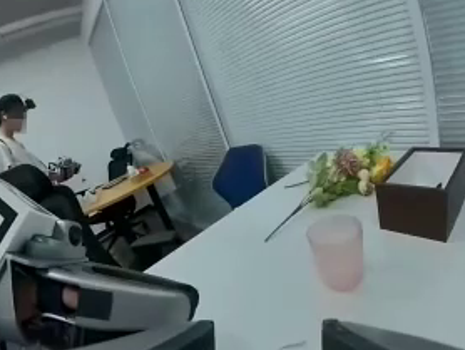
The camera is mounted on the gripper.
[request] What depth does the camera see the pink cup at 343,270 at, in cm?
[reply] 33 centimeters
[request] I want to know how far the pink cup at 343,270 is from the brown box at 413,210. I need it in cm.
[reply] 17 centimeters
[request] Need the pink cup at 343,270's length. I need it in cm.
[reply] 11 centimeters
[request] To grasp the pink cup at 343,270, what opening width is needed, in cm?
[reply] 7 centimeters
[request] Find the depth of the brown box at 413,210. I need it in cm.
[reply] 39 centimeters
